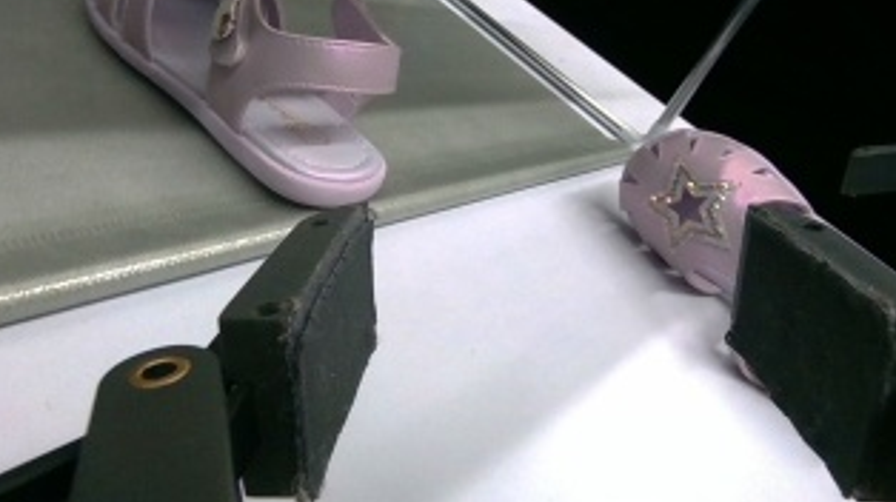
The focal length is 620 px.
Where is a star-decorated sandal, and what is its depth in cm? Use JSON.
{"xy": [697, 178], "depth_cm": 29.8}
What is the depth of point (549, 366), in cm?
23.3
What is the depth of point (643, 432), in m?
0.228
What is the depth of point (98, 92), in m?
0.232
